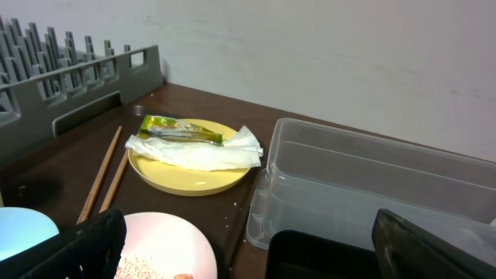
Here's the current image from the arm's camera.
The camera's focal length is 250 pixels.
What is the Euclidean distance from the gripper fingertips to the plate at (180,181)?
Options: 10.5 inches | 39.6 inches | 16.3 inches | 25.4 inches
Answer:
10.5 inches
